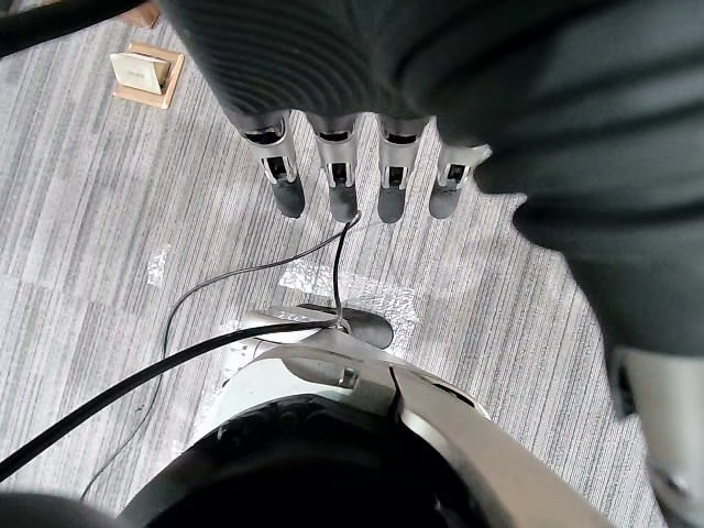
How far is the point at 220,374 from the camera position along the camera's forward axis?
60.1cm

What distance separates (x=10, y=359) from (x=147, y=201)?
39.5cm

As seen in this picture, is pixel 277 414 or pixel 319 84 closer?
pixel 319 84

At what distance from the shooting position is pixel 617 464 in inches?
22.84

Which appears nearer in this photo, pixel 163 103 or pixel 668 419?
pixel 668 419

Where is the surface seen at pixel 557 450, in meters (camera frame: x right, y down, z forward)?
(0.338, 0.305, 0.579)

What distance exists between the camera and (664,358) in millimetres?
84

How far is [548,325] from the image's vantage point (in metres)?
0.578

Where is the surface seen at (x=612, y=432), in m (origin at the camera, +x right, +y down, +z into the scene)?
(0.435, 0.275, 0.580)

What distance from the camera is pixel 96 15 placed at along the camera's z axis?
6.10 inches

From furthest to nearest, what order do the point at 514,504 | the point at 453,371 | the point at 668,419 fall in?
the point at 453,371 → the point at 668,419 → the point at 514,504

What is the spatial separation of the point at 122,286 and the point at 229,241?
208 millimetres

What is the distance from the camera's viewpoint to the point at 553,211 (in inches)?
2.72

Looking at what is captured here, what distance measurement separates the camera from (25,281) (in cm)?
60.5

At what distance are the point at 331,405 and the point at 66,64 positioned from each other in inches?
33.12

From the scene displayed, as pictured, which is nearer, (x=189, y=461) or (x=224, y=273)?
(x=189, y=461)

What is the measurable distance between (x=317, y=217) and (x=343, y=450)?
0.525 meters

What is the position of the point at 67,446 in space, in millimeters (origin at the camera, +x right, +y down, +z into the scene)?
(-546, 317, 610)

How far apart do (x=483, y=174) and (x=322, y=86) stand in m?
0.039

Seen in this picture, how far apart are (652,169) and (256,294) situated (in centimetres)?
58.6

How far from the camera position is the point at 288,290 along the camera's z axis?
58.6cm

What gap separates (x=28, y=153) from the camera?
1.969 feet

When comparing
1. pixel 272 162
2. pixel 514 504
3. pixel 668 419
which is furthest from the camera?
pixel 272 162
